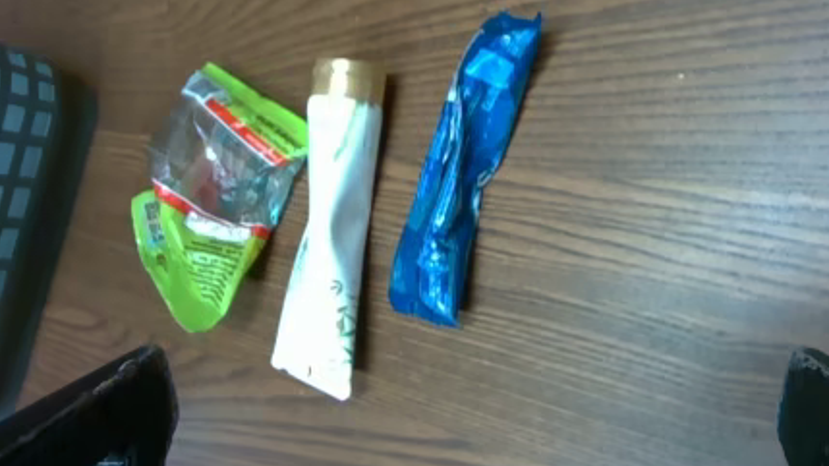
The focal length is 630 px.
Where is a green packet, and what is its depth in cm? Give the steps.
Position in the image: (228, 147)
Edge pixels: (155, 285), (263, 97)
Size in pixels = √((263 − 155)² + (285 − 97)²) = 217 px
True size ≈ 15.6 cm
Distance = focal length × true size / size in pixels = 630 × 15.6 / 217 = 45.3 cm
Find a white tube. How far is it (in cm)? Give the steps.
Position in the image: (314, 347)
Edge pixels: (309, 384), (346, 61)
Size in pixels = √((346 − 309)² + (384 − 61)²) = 325 px
True size ≈ 20.9 cm
Distance = focal length × true size / size in pixels = 630 × 20.9 / 325 = 40.5 cm
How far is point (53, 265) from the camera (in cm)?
58.3
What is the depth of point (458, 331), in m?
0.38
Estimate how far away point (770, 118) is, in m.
0.32
